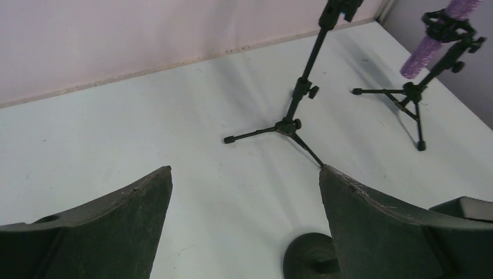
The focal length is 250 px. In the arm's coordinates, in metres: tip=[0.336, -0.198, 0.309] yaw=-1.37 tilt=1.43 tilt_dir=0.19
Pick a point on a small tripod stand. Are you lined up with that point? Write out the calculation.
Small tripod stand: at (286, 127)
Spot straight below the gripper: (231, 250)
Gap right in the image ≈ 0.098 m
Gap up in the image ≈ 0.216 m
Image right, in the arm's axes = (cos(yaw), sin(yaw)) = (cos(-1.37), sin(-1.37)) = (0.199, -0.980)
Image up, in the arm's axes = (-sin(yaw), cos(yaw)) = (0.980, 0.199)
Move = gap right · image right + gap up · image up = 0.098 · (0.199, -0.980) + 0.216 · (0.980, 0.199) = (0.231, -0.053) m
New position = tip + move = (0.336, -0.198) + (0.231, -0.053) = (0.567, -0.251) m
Length of the move = √(0.231² + (-0.053)²) = 0.237 m
Lined up (within 0.02 m)? 0.237 ≥ 0.02, so no
